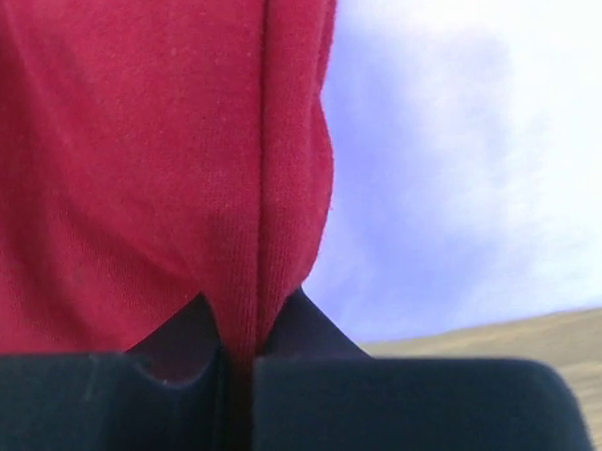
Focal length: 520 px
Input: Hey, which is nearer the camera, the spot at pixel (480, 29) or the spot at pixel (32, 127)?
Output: spot at pixel (32, 127)
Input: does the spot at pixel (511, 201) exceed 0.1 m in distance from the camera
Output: Yes.
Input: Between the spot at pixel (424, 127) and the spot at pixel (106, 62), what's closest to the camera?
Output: spot at pixel (106, 62)
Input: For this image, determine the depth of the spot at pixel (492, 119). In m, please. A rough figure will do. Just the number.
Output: 0.21
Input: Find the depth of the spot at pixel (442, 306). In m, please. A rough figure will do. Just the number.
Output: 0.21
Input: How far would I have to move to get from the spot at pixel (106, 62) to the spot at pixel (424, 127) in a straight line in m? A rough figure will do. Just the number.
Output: 0.12
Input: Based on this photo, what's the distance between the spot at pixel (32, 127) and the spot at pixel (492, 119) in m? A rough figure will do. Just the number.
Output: 0.17
